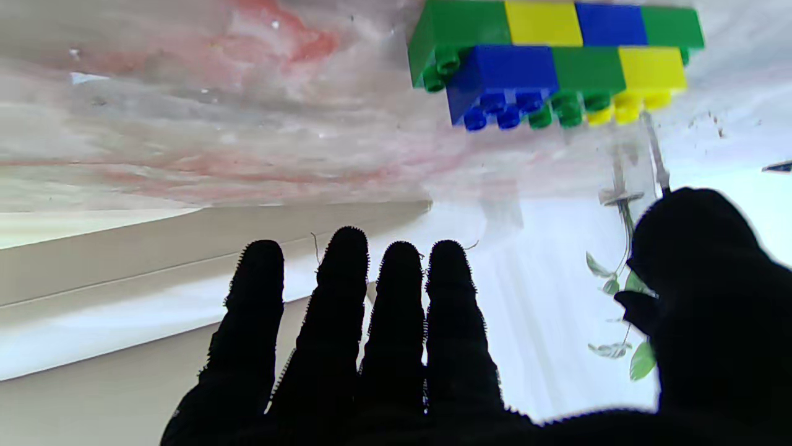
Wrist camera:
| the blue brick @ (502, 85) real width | 43 mm. |
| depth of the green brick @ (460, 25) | 125 mm. |
